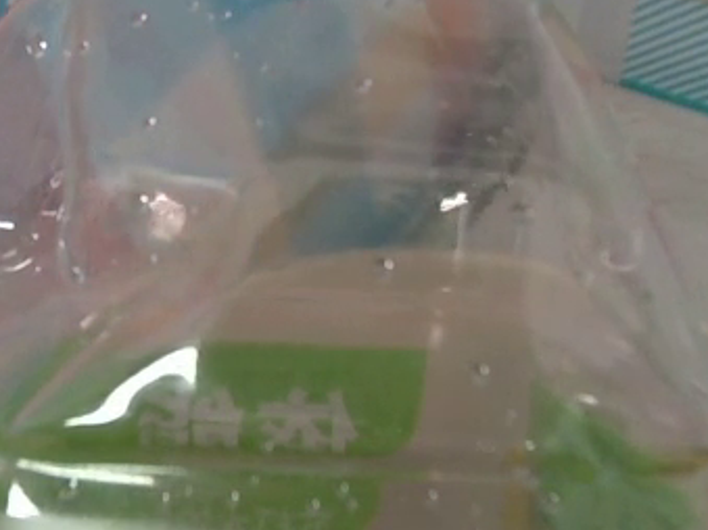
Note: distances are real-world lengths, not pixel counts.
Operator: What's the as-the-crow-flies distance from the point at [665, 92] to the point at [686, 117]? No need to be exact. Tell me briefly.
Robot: I'd say 4 cm.
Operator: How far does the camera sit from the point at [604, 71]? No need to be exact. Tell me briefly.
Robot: Somewhere near 66 cm.
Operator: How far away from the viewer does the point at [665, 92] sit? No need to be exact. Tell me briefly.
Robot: It's 65 cm away.
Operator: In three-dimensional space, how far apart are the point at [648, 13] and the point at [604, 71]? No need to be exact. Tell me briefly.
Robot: About 7 cm.
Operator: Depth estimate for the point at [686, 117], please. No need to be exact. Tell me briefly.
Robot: 62 cm from the camera.
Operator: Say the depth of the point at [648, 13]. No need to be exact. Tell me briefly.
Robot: 60 cm from the camera.
